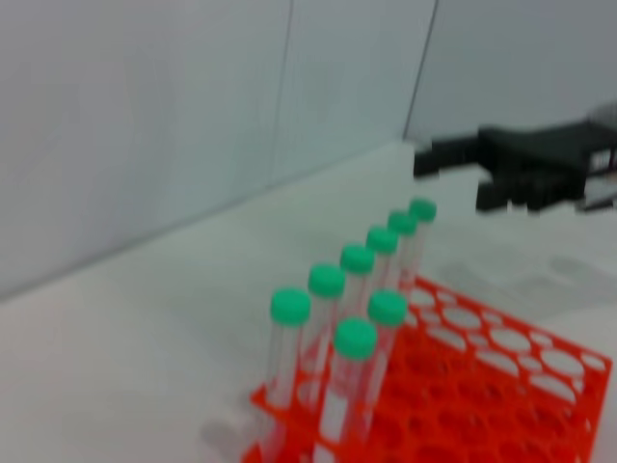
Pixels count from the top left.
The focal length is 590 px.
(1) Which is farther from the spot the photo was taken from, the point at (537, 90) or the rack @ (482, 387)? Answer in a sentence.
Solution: Comparing how far the point at (537, 90) and the rack @ (482, 387) are from the camera, the farther is the point at (537, 90).
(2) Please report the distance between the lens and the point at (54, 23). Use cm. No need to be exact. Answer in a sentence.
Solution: From the viewpoint of this photo, the point at (54, 23) is 41 cm away.
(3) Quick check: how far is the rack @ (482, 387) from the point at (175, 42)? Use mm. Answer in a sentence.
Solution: In the real scene, the rack @ (482, 387) and the point at (175, 42) are separated by 367 mm, point to point.
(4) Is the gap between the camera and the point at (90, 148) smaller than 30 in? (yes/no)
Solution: yes
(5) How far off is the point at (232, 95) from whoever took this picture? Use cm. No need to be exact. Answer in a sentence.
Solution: From the viewpoint of this photo, the point at (232, 95) is 59 cm away.
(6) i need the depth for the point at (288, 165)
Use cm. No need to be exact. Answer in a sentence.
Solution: In this image, the depth of the point at (288, 165) is roughly 73 cm.
